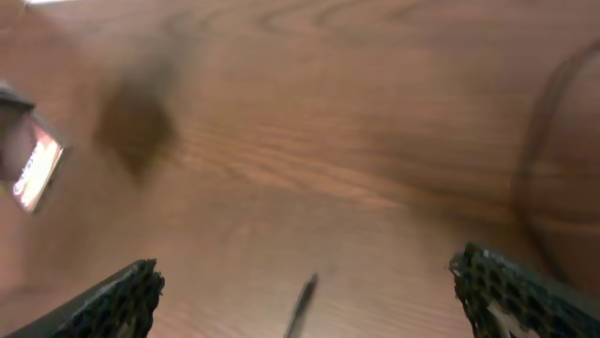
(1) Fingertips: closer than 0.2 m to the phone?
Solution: no
